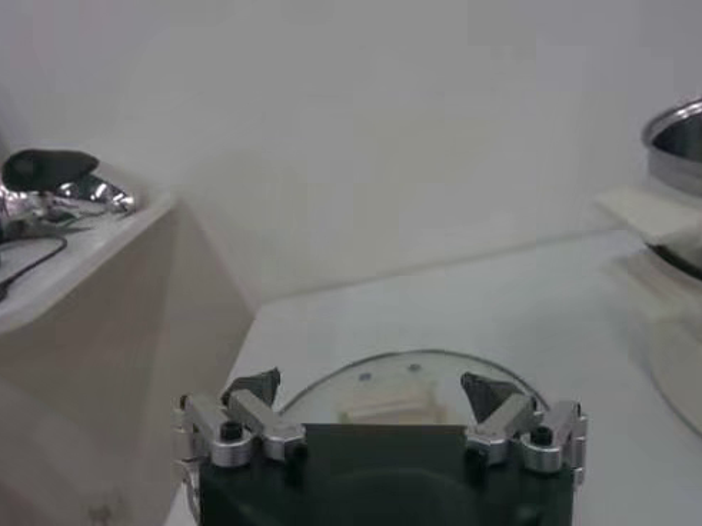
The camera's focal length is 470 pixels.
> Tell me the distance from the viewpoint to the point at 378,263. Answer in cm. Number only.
72.4
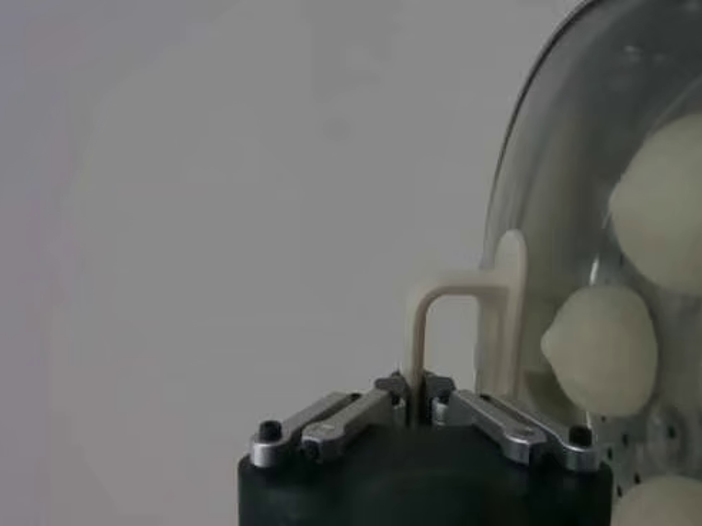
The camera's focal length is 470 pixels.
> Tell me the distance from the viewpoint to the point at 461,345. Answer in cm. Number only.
54.4
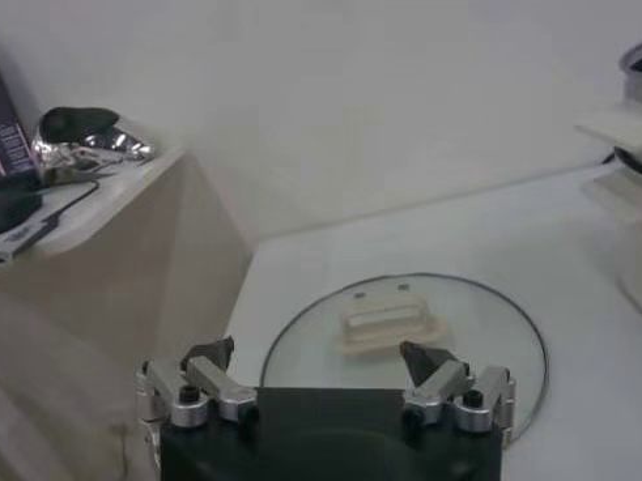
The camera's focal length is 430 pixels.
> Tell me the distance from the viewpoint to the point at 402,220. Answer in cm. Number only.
70.2
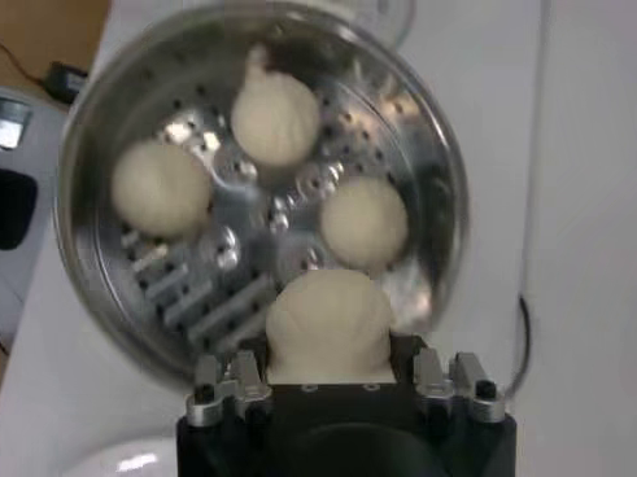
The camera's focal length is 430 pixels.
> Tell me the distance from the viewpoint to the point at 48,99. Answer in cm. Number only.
120.0
